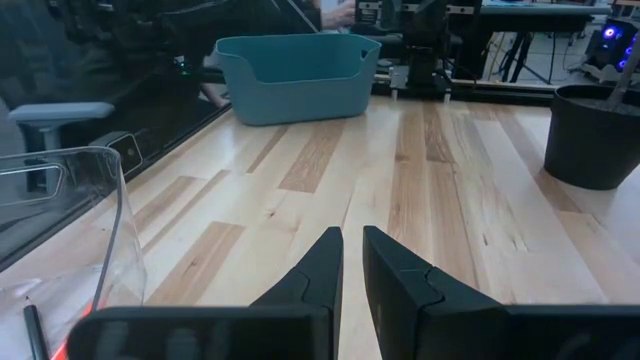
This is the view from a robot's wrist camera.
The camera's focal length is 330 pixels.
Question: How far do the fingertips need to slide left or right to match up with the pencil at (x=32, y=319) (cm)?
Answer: 22 cm left

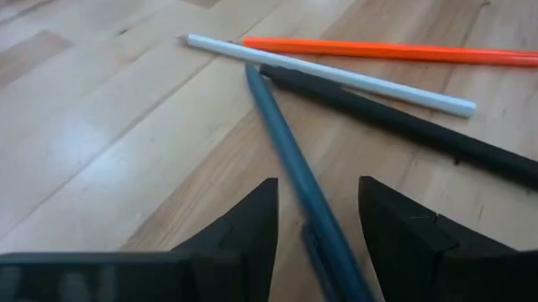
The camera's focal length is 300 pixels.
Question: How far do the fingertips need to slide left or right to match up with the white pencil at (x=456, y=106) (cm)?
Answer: 7 cm right

